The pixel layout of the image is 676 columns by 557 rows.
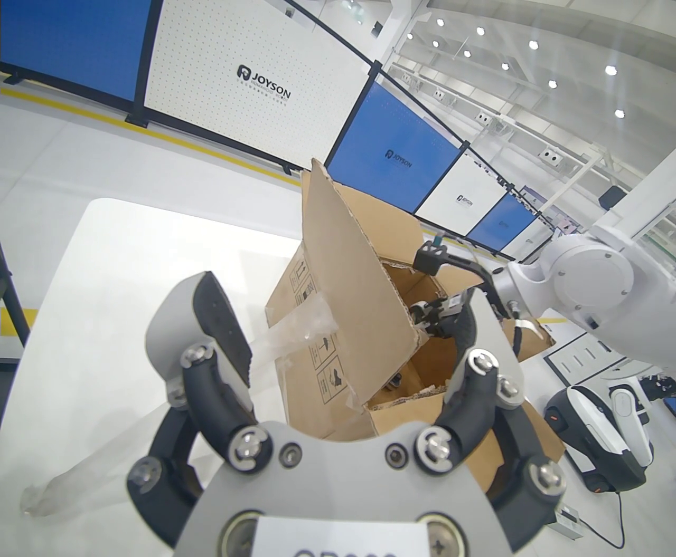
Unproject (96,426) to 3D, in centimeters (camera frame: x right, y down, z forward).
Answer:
(-24.6, 14.8, 23.2)

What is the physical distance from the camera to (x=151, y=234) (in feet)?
1.366

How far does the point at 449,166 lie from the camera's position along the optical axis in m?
2.894

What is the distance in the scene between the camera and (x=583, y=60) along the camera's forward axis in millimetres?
4197

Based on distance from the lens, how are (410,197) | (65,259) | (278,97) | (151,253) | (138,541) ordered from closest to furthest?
1. (138,541)
2. (65,259)
3. (151,253)
4. (278,97)
5. (410,197)

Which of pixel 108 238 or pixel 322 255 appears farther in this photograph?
pixel 108 238

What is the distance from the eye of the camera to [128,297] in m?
0.331

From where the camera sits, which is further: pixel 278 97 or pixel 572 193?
pixel 572 193

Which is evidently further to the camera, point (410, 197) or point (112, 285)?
point (410, 197)

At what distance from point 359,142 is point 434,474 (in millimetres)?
2716

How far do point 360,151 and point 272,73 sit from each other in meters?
1.021

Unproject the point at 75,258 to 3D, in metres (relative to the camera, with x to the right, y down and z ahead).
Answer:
(-0.369, -0.028, 0.325)

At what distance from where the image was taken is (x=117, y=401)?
25.4cm

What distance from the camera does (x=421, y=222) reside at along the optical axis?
3448mm

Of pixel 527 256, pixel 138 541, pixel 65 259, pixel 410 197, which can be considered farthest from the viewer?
pixel 527 256

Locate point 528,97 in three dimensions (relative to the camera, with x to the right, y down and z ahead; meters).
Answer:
(4.006, -3.931, 5.117)

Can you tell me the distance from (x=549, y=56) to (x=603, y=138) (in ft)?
6.520

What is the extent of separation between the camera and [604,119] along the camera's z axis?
173.72 inches

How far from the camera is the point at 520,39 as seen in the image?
4731 millimetres

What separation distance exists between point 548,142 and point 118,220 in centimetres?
719.0

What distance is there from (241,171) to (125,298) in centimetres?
200.8

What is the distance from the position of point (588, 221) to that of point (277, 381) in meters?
7.241

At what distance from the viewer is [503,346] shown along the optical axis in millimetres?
91
